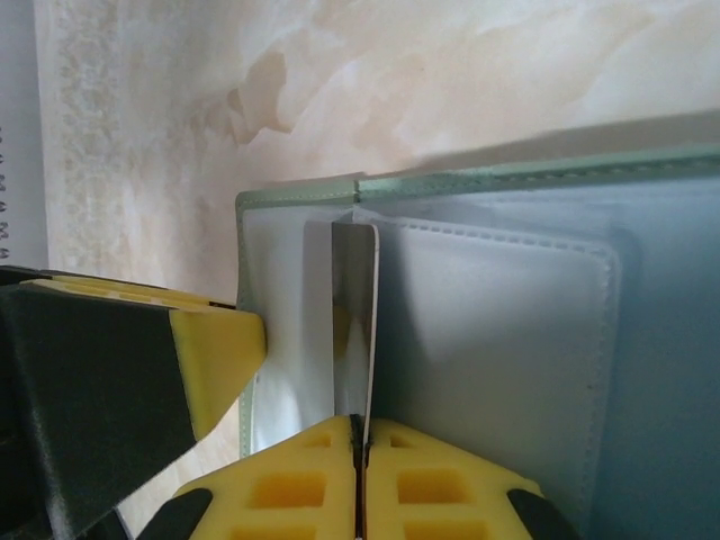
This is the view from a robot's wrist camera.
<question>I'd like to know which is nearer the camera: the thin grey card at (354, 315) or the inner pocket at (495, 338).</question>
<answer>The inner pocket</answer>
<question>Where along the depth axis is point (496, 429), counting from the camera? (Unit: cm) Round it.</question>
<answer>8 centimetres</answer>
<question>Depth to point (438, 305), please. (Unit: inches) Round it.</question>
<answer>4 inches</answer>
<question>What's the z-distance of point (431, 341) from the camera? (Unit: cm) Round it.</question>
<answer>9 centimetres</answer>
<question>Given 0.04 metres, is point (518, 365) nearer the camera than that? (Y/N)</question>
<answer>N</answer>
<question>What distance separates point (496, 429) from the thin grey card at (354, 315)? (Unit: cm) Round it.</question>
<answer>4 centimetres</answer>
